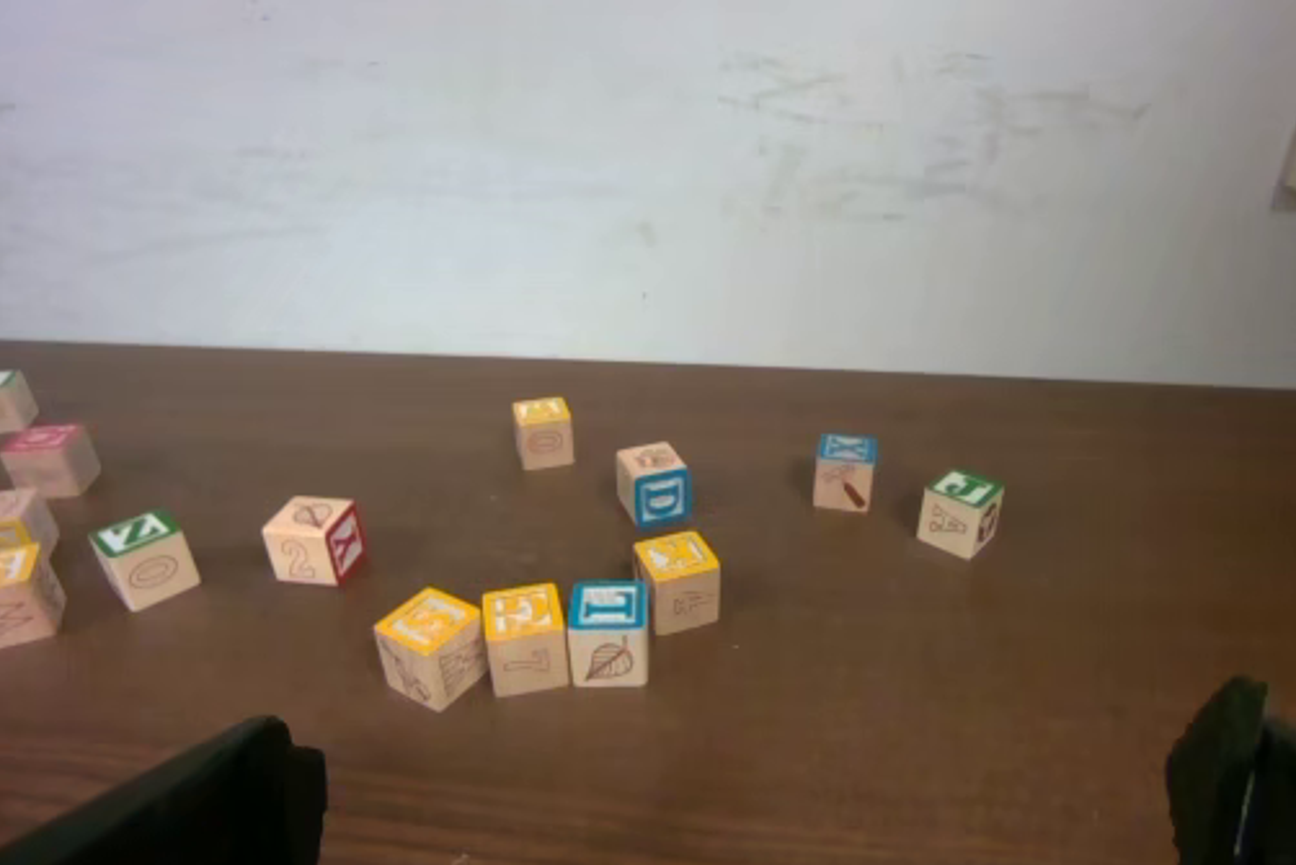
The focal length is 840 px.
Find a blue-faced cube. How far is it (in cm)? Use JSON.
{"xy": [651, 473], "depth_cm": 43.5}
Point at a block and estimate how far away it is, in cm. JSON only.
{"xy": [427, 636], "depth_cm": 32.3}
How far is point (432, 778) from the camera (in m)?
0.302
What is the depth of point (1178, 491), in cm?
48.3
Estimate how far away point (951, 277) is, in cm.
59.7
